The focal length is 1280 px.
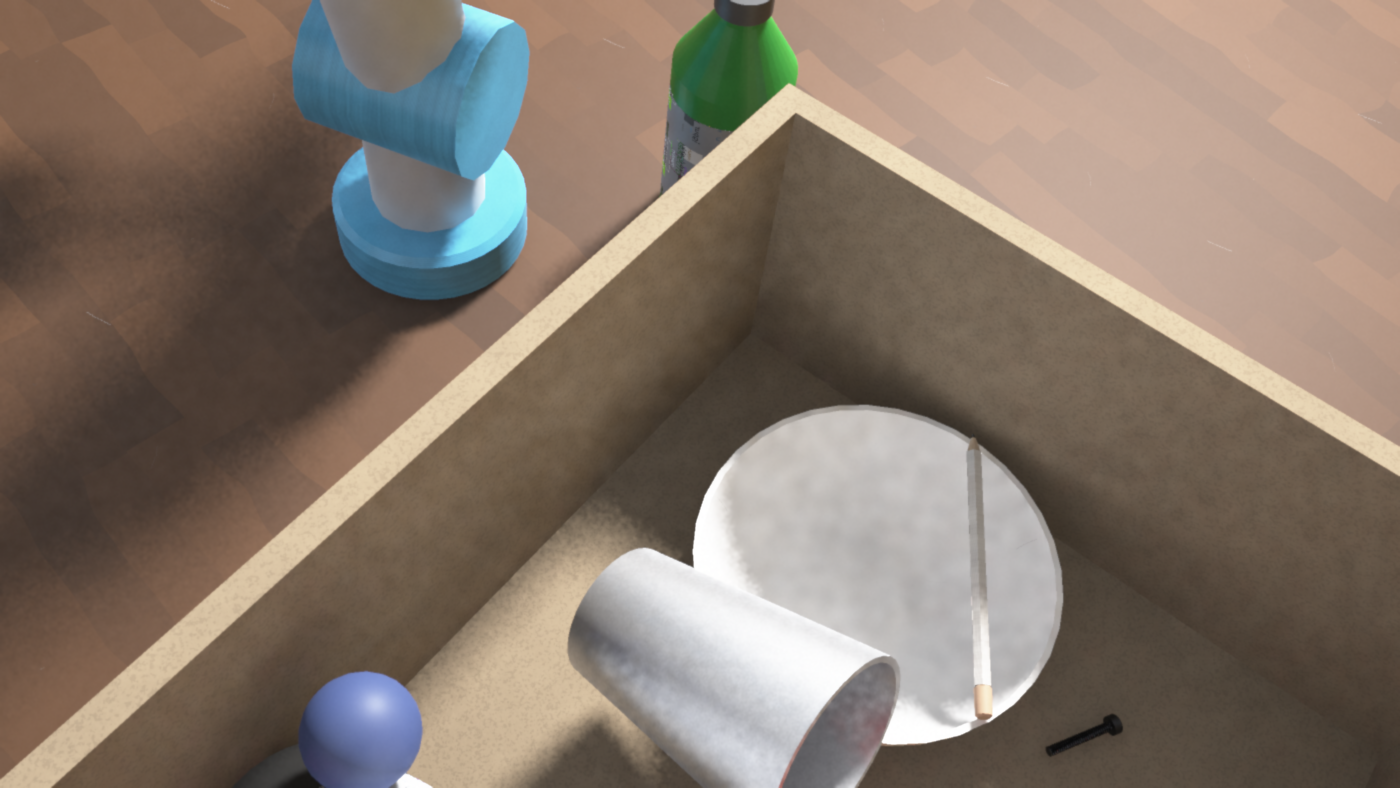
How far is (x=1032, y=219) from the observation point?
784 mm

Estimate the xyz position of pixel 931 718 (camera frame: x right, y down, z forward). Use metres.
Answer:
(0.104, 0.146, 0.577)

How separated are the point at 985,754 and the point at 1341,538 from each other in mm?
181

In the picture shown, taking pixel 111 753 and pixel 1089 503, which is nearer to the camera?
pixel 111 753

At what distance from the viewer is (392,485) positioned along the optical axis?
45.9 centimetres

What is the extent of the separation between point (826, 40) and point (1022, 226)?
355 millimetres

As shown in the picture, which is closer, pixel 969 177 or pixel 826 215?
pixel 826 215

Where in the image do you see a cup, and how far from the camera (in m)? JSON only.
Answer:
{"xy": [732, 678], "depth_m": 0.475}

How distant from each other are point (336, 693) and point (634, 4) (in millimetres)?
559

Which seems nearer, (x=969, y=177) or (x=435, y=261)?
(x=435, y=261)

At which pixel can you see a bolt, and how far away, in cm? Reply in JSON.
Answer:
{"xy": [1084, 736], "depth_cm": 59.3}

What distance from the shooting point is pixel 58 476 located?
2.071ft

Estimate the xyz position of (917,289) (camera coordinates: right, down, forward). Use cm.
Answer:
(10.2, -4.9, 60.1)

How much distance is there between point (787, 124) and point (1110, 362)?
176mm

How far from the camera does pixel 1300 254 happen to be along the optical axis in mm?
788

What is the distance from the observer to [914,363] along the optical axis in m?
0.639

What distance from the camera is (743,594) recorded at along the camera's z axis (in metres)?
0.514

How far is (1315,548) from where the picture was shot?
0.547m

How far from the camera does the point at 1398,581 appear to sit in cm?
52.9
